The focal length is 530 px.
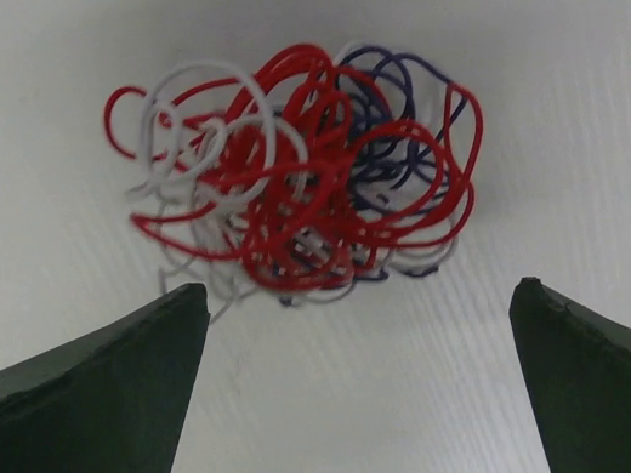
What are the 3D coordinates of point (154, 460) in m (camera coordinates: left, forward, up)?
(0.034, 0.115, -0.048)

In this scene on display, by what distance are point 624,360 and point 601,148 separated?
0.096m

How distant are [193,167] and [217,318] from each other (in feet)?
0.182

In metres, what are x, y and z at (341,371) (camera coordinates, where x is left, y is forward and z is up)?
(-0.010, 0.195, -0.050)

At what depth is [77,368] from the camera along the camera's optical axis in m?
0.088

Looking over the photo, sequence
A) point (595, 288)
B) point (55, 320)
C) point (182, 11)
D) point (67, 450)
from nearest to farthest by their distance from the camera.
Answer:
1. point (67, 450)
2. point (182, 11)
3. point (595, 288)
4. point (55, 320)

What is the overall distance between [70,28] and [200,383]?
12.7cm

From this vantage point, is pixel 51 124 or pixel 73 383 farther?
pixel 51 124

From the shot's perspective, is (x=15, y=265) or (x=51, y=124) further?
(x=15, y=265)

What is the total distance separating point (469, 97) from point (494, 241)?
4.9 cm

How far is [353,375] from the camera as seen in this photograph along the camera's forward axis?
0.195 meters

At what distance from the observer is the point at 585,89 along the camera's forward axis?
0.149 metres

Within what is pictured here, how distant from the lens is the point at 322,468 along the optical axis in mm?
215

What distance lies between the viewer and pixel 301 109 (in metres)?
0.155

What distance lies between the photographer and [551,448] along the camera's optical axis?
4.52 inches

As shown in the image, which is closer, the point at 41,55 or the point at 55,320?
the point at 41,55

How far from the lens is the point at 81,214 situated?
6.96 inches

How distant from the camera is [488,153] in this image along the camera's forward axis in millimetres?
157

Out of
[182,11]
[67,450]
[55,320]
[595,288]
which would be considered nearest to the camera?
[67,450]

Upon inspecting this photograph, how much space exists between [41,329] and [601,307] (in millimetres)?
200

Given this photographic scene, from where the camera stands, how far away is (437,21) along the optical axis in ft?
0.475

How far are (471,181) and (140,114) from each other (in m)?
0.104

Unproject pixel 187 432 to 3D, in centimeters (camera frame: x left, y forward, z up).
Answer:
(5.0, 21.0, -7.7)
